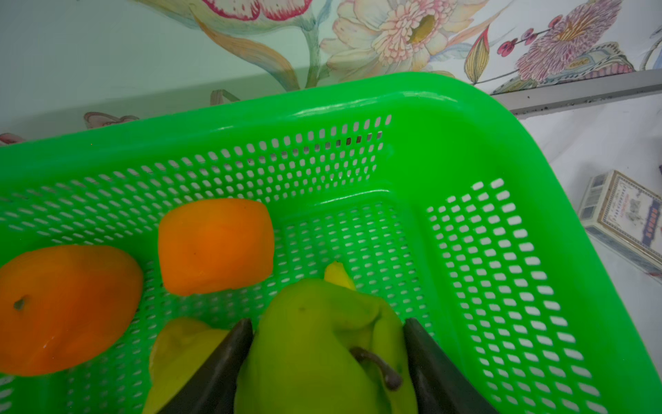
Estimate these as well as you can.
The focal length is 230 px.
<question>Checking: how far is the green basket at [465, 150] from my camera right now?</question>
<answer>around 14.3 cm</answer>
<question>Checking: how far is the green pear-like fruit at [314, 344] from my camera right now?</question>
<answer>around 7.0 cm</answer>
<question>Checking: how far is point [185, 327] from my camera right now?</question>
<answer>around 15.2 cm</answer>
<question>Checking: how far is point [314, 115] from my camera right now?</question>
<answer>around 13.1 cm</answer>
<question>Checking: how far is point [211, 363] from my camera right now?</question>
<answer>around 6.9 cm</answer>
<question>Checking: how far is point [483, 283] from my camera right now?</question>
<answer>around 15.7 cm</answer>
